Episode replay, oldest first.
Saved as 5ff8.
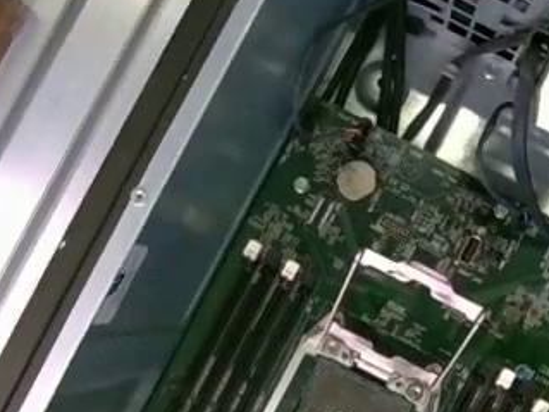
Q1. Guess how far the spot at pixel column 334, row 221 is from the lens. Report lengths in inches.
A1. 13.6 inches.

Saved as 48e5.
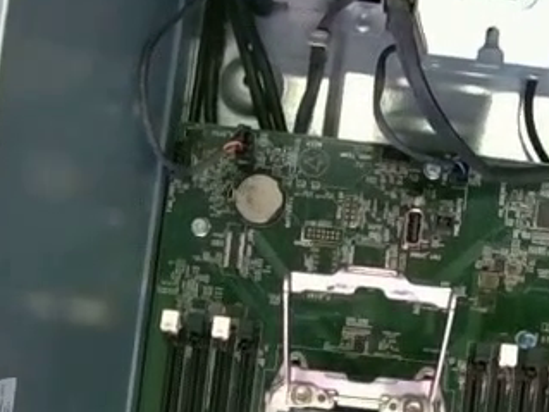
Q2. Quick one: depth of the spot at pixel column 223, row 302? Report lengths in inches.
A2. 11.5 inches.

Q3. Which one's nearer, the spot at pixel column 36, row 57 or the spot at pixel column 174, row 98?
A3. The spot at pixel column 36, row 57.

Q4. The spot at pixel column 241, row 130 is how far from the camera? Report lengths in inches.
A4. 11.2 inches.

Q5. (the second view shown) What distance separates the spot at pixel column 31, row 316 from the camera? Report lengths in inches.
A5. 7.7 inches.

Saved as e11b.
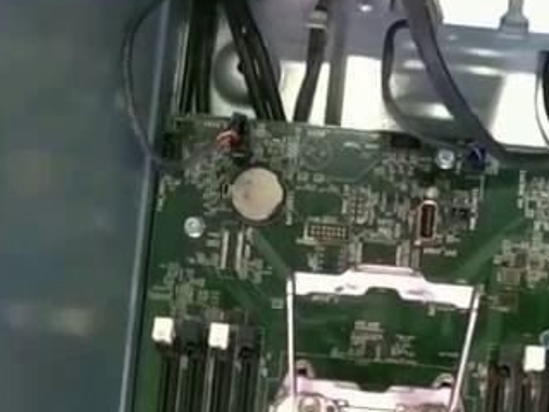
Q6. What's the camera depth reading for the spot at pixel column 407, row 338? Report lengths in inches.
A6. 10.1 inches.

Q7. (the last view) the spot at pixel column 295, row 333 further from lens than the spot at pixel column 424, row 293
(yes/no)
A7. Yes.

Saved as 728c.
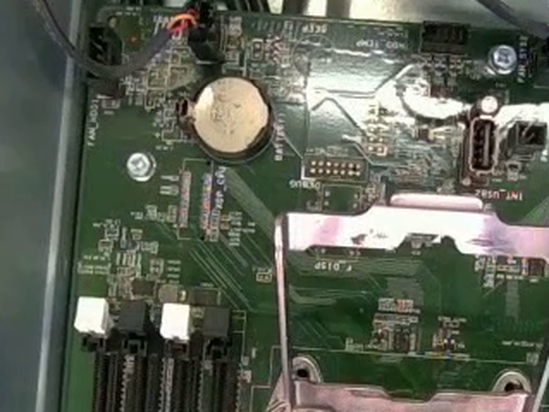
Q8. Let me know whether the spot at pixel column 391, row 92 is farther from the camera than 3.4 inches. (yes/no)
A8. Yes.

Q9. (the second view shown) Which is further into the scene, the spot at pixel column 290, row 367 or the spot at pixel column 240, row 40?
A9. The spot at pixel column 240, row 40.

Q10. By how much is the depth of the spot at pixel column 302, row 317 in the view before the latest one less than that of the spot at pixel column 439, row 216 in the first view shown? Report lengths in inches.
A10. 3.0 inches.

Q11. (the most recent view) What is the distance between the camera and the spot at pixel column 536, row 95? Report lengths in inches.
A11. 7.1 inches.

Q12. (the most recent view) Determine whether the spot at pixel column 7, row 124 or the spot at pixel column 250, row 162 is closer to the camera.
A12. The spot at pixel column 7, row 124.

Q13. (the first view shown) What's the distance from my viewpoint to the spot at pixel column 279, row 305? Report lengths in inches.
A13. 13.4 inches.

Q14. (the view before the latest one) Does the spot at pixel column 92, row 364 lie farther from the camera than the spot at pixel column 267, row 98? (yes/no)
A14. No.

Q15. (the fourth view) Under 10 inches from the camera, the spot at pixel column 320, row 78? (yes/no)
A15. Yes.

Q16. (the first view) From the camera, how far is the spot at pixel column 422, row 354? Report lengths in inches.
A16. 12.9 inches.

